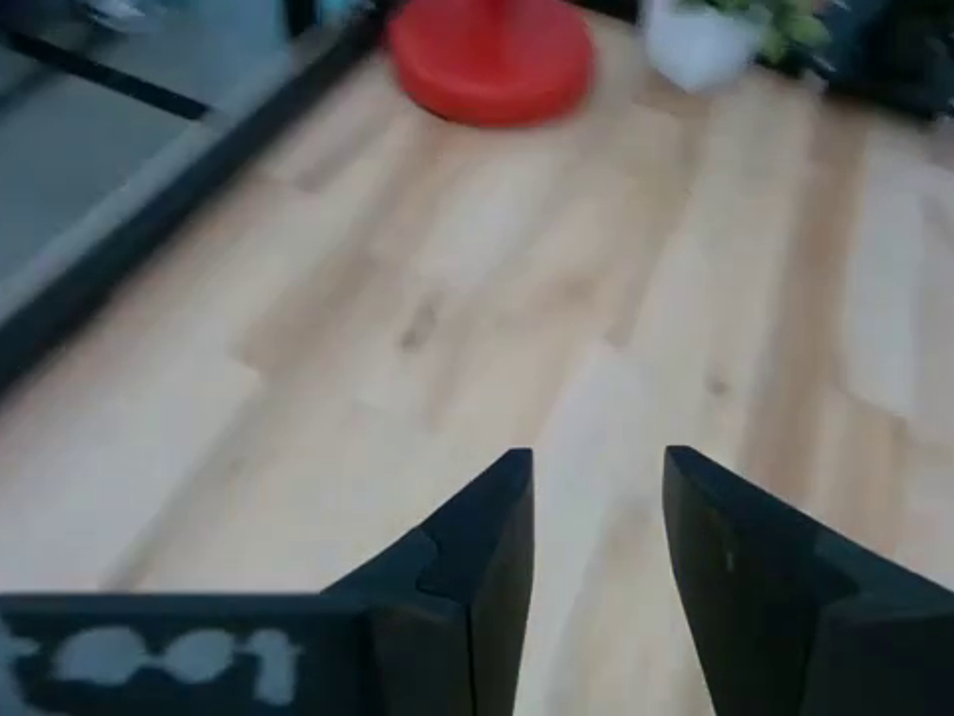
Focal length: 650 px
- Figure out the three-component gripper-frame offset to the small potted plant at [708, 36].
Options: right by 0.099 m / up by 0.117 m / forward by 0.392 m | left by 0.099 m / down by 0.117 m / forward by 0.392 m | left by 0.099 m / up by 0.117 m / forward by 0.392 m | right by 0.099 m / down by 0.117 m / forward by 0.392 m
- right by 0.099 m / up by 0.117 m / forward by 0.392 m
